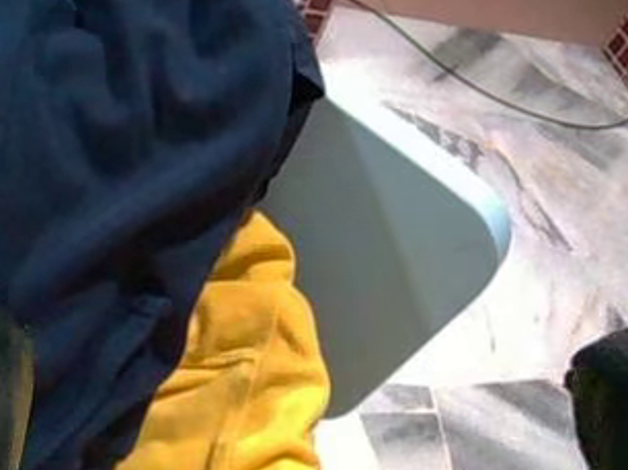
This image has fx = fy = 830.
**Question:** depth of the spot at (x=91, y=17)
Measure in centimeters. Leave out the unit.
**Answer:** 32.5

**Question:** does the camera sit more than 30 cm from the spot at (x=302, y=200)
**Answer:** Yes

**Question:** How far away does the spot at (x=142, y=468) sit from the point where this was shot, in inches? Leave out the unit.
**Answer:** 12.5

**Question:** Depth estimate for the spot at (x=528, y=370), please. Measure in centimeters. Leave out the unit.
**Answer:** 128.4

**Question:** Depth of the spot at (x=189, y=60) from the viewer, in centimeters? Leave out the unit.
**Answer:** 32.8

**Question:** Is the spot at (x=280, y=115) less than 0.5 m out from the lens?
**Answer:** Yes

